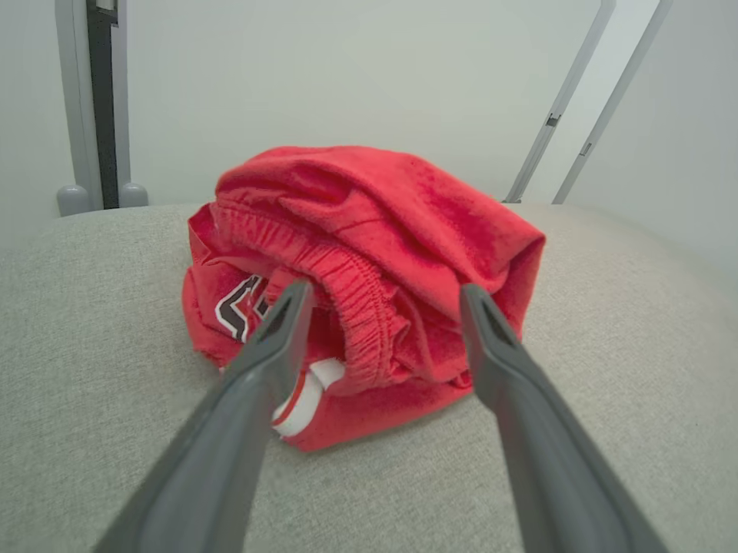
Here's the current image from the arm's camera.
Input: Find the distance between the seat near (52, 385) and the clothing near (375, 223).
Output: About 20.0 centimetres.
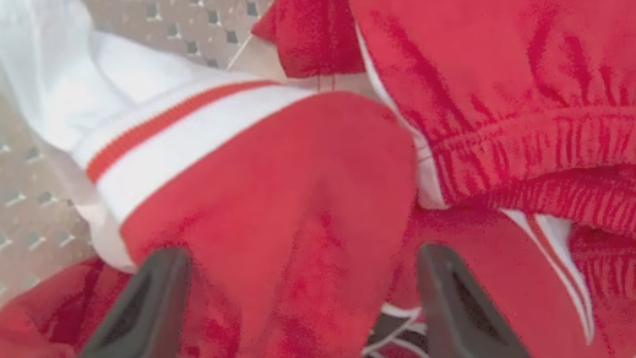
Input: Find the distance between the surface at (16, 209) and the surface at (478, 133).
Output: About 12.9 centimetres.
